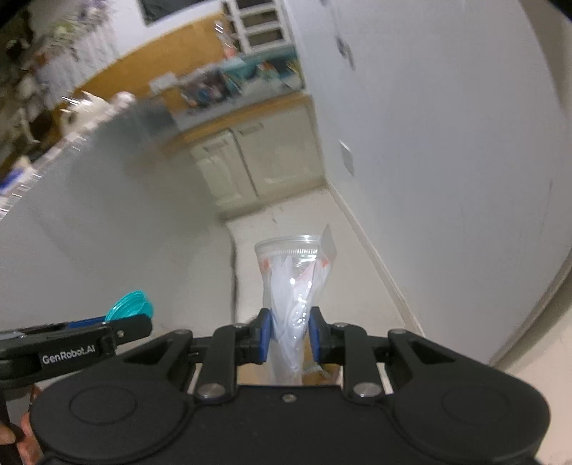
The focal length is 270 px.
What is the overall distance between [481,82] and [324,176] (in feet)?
3.668

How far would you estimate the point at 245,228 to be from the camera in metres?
1.271

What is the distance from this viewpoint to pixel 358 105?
58.7 cm

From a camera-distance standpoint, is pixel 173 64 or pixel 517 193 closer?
pixel 517 193

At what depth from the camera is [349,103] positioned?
63.6cm

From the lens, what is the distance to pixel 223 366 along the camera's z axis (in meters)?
0.067

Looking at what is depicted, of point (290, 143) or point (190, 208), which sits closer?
point (190, 208)

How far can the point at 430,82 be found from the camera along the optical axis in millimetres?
290

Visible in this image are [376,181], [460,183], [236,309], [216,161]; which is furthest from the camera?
[216,161]

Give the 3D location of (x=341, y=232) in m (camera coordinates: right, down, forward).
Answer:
(0.205, -0.065, 1.090)

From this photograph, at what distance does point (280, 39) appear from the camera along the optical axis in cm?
84.6

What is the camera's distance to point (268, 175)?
4.025ft

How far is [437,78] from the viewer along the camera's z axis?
0.270 m

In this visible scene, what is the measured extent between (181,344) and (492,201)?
358 millimetres

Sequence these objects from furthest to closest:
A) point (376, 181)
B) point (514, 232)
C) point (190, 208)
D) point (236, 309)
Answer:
point (236, 309) > point (190, 208) > point (376, 181) > point (514, 232)

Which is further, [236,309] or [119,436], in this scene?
[236,309]

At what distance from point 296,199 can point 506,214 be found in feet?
3.723

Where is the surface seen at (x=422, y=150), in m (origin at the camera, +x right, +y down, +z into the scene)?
(0.224, -0.169, 0.397)

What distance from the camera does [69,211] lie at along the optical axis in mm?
302

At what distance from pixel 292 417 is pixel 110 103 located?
901 millimetres

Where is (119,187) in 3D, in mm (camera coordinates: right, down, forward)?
(-359, -127, 457)

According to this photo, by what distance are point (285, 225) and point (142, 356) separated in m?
1.142

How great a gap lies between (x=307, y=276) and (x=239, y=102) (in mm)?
1102
